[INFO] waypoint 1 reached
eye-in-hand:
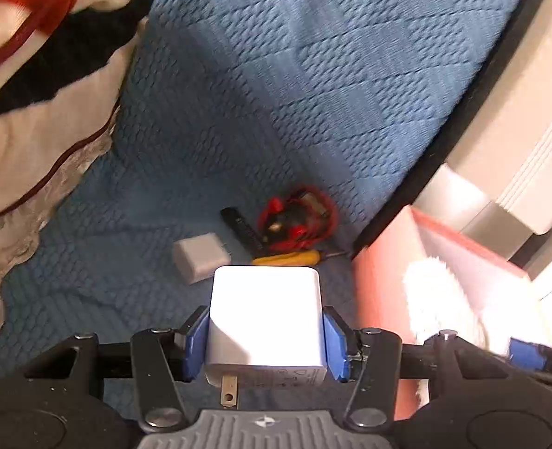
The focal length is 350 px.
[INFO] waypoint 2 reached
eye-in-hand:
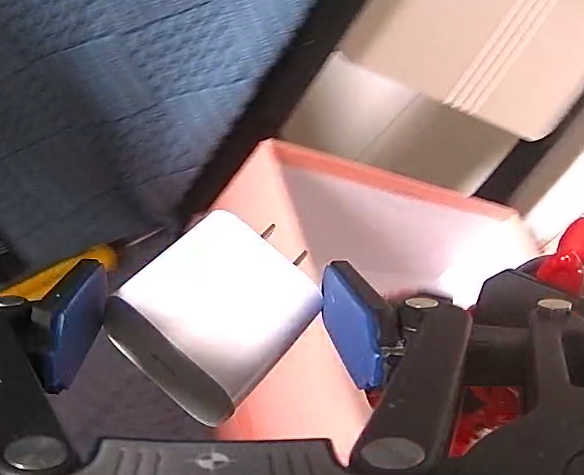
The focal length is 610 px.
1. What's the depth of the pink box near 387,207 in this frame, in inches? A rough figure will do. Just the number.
19
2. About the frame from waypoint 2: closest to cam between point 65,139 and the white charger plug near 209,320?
white charger plug near 209,320
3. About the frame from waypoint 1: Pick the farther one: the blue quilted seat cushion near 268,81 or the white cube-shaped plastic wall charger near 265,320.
blue quilted seat cushion
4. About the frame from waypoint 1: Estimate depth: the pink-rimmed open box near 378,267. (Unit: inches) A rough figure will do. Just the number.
16
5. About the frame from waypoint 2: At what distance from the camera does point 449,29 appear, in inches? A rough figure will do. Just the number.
16
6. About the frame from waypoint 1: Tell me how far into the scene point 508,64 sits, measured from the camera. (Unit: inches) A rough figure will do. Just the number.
12
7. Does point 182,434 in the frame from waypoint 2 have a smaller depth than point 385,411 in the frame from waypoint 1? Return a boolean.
False
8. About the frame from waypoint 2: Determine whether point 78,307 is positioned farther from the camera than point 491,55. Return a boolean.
False
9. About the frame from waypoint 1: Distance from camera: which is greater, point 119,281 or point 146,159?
point 146,159
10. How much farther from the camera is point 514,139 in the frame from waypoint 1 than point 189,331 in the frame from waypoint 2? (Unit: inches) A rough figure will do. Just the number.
9
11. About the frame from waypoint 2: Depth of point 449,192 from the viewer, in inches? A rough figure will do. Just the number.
20
